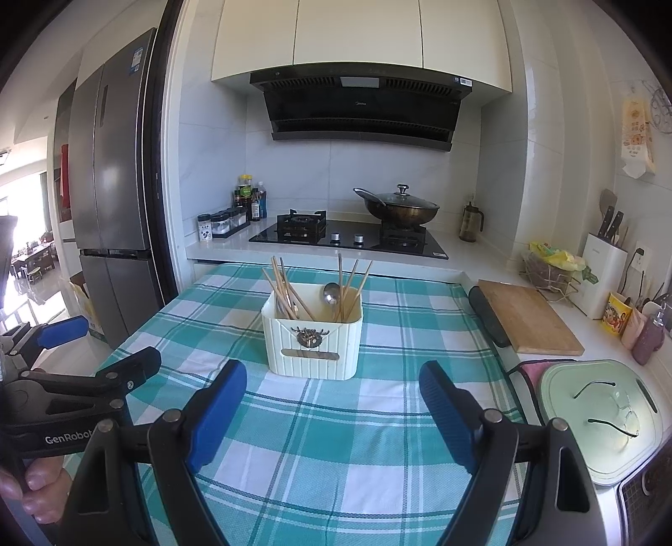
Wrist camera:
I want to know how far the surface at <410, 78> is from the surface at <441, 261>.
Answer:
About 71.0cm
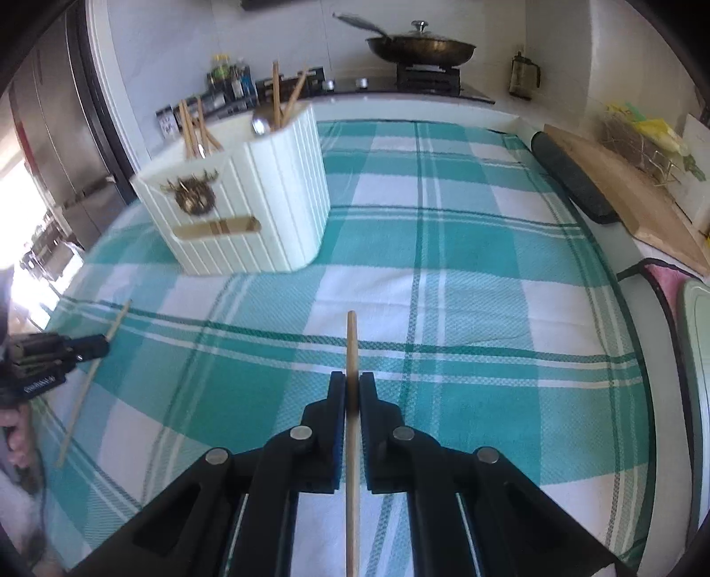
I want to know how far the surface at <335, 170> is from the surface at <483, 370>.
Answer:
About 32.3cm
